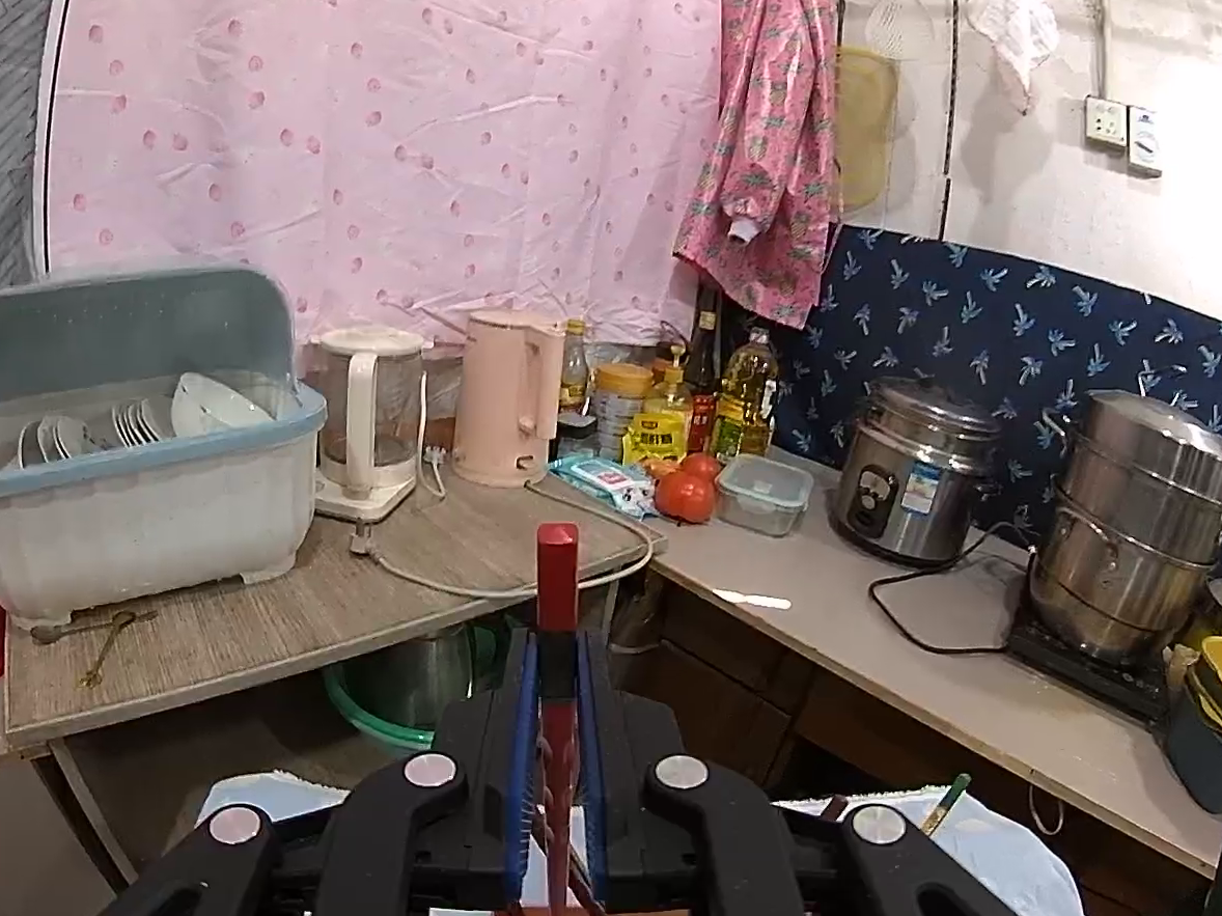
Suppose a pointer is wrongly resting on the rice cooker located at (920, 455) instead of the pink kettle located at (511, 357). To fix it, should it slide right or left in the picture? -> Left.
From the camera's view, which side of the pink kettle located at (511, 357) faces away from the rice cooker located at (920, 455), right or left, so a sideways reach there won't hit the rice cooker located at (920, 455)? -> Left.
